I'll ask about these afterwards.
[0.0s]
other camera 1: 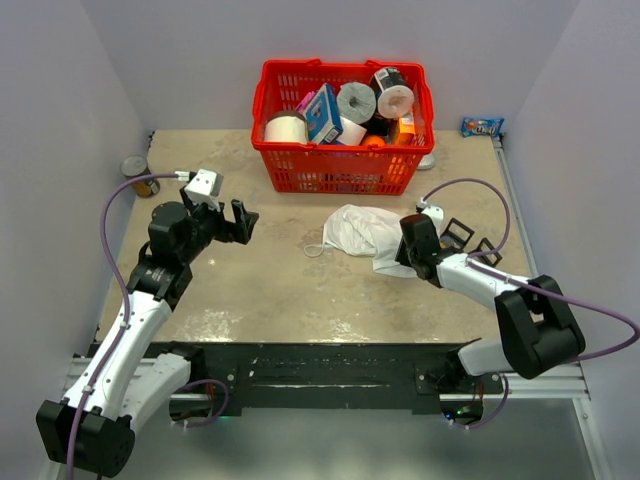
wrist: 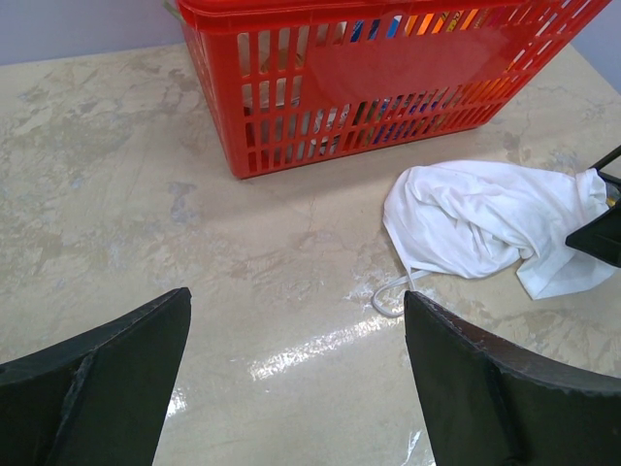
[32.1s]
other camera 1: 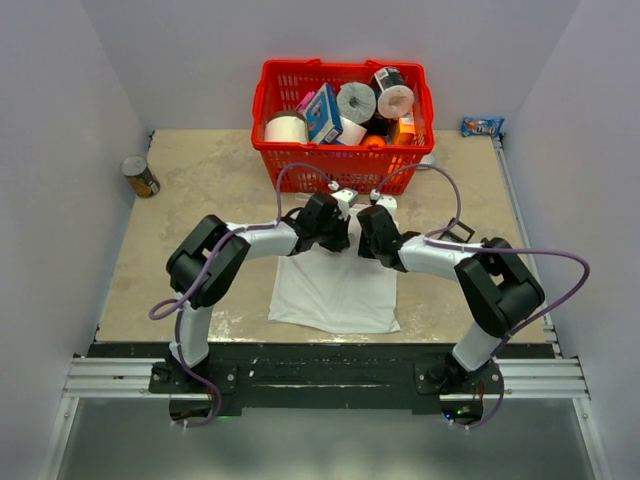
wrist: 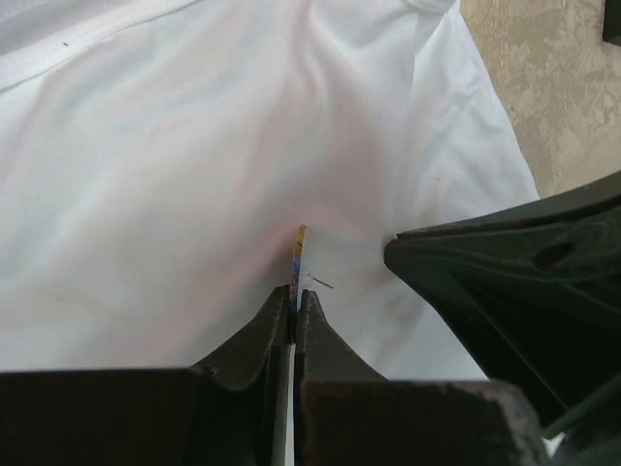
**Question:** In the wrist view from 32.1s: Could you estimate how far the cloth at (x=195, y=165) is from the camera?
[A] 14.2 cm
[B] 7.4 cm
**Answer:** [A] 14.2 cm

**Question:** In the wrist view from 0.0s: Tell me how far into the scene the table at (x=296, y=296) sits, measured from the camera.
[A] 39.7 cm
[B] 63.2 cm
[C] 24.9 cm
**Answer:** [A] 39.7 cm

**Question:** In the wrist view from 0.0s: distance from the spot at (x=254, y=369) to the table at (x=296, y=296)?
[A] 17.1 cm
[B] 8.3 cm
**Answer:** [B] 8.3 cm

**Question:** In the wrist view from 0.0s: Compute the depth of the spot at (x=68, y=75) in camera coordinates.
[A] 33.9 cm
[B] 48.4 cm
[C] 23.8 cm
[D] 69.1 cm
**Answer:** [B] 48.4 cm

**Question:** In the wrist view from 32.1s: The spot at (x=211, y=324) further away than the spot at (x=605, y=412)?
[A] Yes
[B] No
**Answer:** [A] Yes

